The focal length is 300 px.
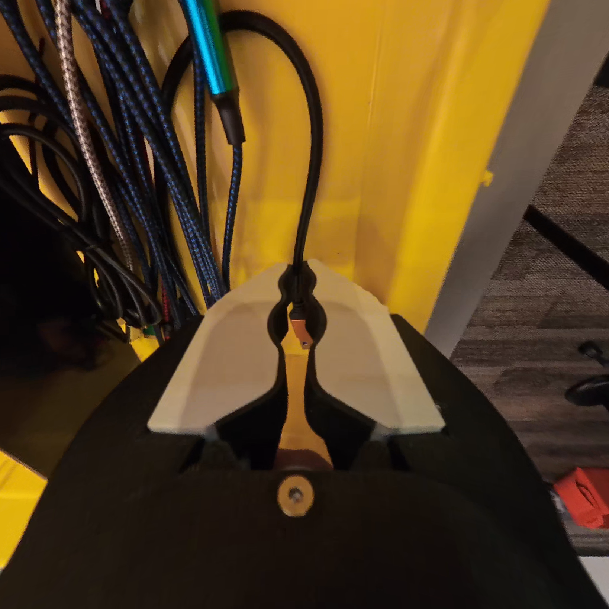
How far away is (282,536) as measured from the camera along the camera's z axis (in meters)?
0.047

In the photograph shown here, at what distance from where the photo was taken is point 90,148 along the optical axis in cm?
9.8

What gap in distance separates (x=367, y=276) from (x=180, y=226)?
3.43 inches

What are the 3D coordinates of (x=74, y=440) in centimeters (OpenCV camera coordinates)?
(-4.7, 2.7, 6.2)

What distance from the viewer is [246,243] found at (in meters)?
0.139

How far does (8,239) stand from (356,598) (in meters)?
0.146

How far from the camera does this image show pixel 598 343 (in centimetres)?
128.0

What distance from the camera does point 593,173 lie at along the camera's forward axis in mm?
799

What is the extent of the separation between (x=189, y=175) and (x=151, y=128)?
1.8 centimetres

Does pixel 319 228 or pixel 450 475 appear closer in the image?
pixel 450 475

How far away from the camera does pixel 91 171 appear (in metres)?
0.102

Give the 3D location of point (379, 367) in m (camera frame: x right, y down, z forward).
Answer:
(0.019, 0.016, 0.078)

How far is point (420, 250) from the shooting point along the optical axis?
0.086m

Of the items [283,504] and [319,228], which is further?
[319,228]

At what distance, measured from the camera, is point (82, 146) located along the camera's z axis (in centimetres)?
9.7

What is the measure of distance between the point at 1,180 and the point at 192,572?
4.90 inches

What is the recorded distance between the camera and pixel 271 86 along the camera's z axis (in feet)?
0.317

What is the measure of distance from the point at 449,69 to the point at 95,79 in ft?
0.364

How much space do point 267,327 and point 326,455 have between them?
100 mm

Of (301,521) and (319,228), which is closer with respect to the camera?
(301,521)

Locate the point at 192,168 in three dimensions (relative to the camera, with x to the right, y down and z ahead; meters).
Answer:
(-0.046, -0.056, 0.118)
